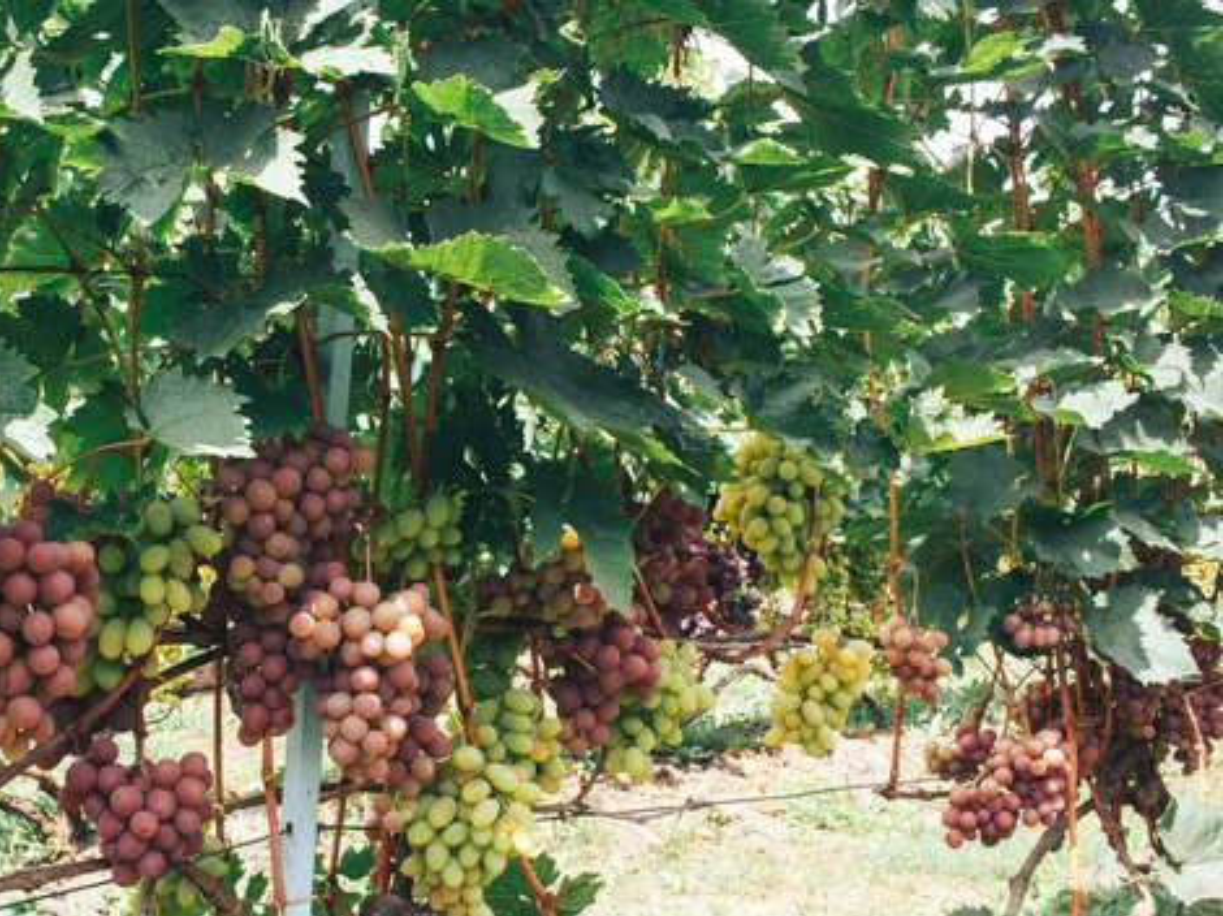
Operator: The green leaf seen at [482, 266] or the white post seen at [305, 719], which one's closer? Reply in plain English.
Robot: Of the white post seen at [305, 719] and the green leaf seen at [482, 266], the camera is closer to the green leaf.
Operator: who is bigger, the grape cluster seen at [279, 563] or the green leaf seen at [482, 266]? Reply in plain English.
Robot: Comparing the grape cluster seen at [279, 563] and the green leaf seen at [482, 266], the one that measures more along its longest axis is the grape cluster.
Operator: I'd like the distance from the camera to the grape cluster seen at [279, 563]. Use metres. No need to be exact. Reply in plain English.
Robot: The grape cluster seen at [279, 563] appears at a camera distance of 1.5 meters.
